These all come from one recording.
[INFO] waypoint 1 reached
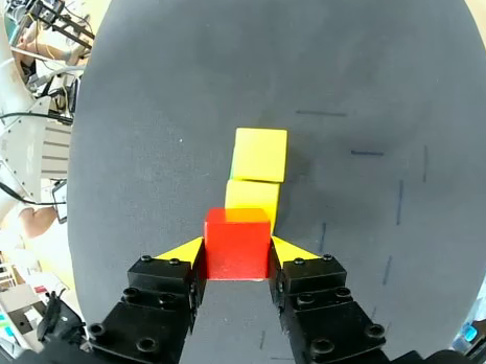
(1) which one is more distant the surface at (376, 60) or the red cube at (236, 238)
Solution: The more distant is the surface at (376, 60).
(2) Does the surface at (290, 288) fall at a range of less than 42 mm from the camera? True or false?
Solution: false
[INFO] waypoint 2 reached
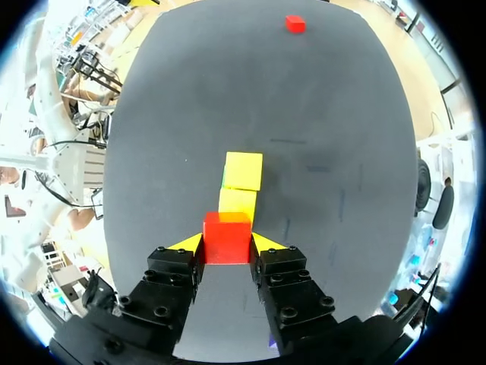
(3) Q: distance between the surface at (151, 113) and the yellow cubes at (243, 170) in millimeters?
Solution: Somewhere around 233 mm.
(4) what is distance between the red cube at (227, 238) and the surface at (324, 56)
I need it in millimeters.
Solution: Looks like 330 mm.
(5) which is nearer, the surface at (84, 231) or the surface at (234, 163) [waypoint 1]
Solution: The surface at (234, 163) is in front.
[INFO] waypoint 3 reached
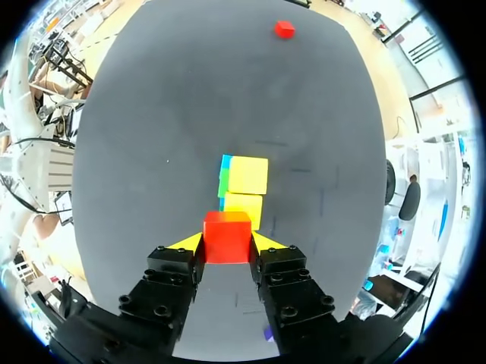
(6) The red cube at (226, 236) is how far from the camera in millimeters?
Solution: It's about 93 mm away.
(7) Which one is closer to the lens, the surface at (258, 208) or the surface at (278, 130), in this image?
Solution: Closer: the surface at (258, 208)
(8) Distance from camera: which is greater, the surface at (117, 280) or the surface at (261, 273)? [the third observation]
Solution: The surface at (117, 280) is the more distant one.
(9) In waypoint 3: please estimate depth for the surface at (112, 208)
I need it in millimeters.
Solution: It's 204 mm away.
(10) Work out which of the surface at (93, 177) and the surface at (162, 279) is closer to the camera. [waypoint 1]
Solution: Should be the surface at (162, 279).
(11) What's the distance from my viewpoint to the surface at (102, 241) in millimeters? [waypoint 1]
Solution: 268 mm from the camera.
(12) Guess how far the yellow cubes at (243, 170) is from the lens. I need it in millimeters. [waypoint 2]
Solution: Maybe 133 mm.
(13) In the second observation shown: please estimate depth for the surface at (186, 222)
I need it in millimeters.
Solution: I'd estimate 237 mm.
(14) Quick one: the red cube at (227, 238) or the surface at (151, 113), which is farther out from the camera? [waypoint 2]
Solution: I'd go with the surface at (151, 113).
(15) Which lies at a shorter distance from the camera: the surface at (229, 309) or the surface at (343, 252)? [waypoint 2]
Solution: That's the surface at (343, 252).
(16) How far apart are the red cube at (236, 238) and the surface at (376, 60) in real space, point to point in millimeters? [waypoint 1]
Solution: That's roughly 233 mm.
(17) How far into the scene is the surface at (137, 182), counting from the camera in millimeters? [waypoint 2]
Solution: It's roughly 258 mm from the lens.
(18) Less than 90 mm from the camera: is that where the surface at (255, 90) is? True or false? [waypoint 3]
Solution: false
